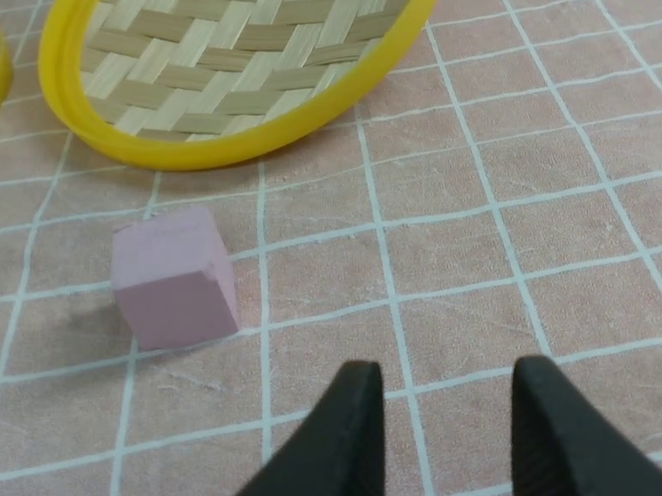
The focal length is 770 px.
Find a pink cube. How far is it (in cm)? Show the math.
Position in the image: (172, 277)
Edge pixels: (154, 217), (191, 344)
Apparent size = sqrt((191 - 154)**2 + (344 - 217)**2) = 132 px
Actual size ~ 4.8 cm
Depth = focal length * actual size / apparent size = 770 * 4.8 / 132 = 28.0 cm
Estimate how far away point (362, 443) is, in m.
0.091
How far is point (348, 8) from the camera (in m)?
0.394
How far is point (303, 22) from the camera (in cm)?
40.4
